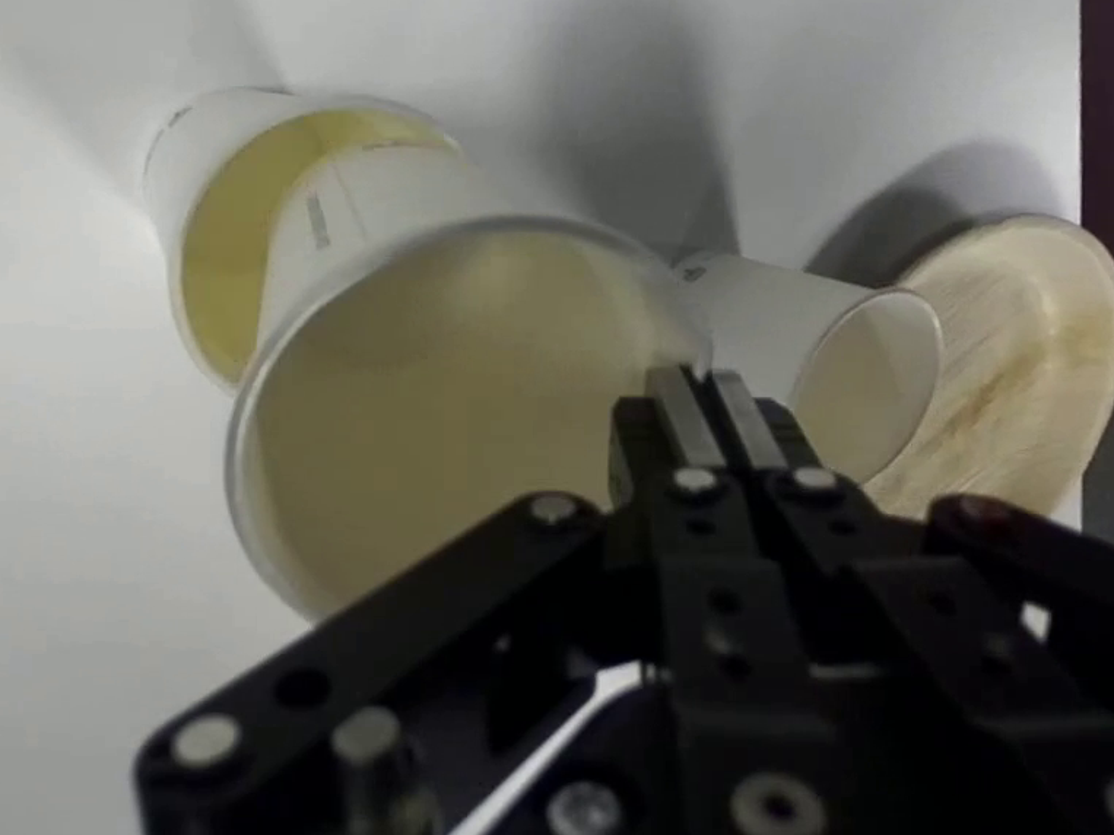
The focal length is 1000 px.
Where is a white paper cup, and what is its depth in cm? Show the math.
Position in the image: (777, 320)
Opposite edges: (733, 255), (920, 422)
Size in the image = √((920 − 733)² + (422 − 255)²) = 251 px
True size ≈ 9.2 cm
Distance = focal length × true size ÷ size in the image = 1000 × 9.2 ÷ 251 = 36.7 cm
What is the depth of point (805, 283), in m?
0.355
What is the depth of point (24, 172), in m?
0.269
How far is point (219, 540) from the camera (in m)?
0.338
